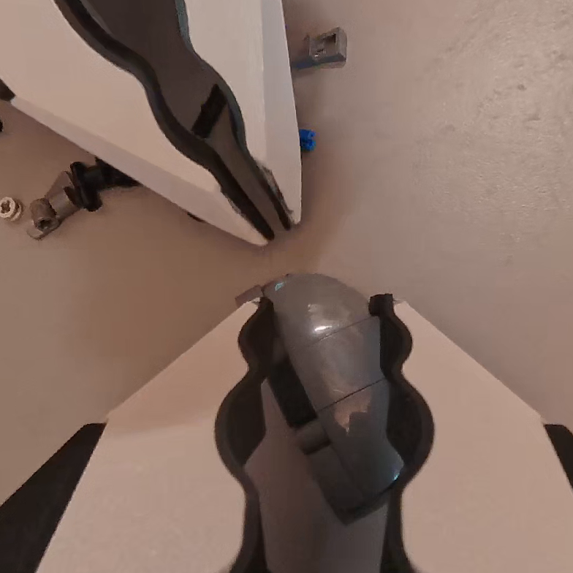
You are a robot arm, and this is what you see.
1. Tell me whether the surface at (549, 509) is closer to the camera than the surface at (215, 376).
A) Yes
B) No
A) Yes
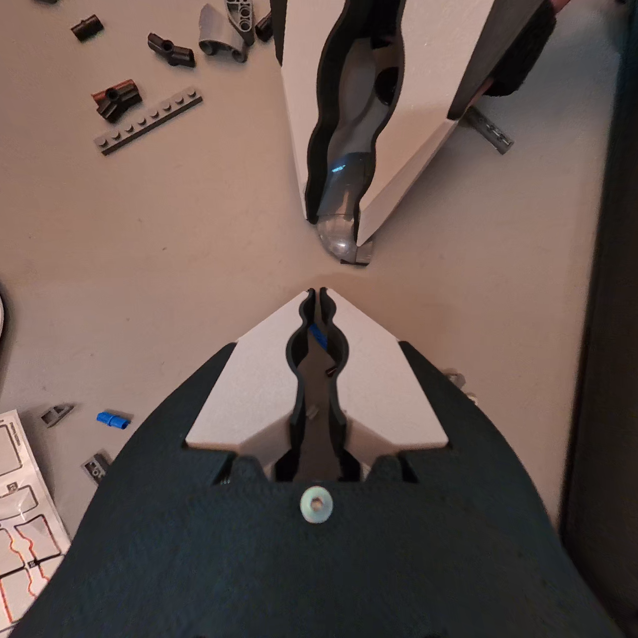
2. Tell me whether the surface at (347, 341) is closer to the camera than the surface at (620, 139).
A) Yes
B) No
A) Yes
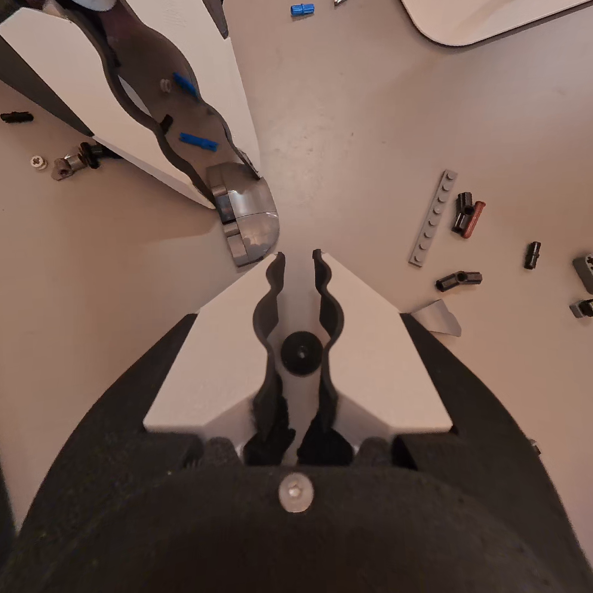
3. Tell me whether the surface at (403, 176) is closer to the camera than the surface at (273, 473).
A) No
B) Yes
A) No
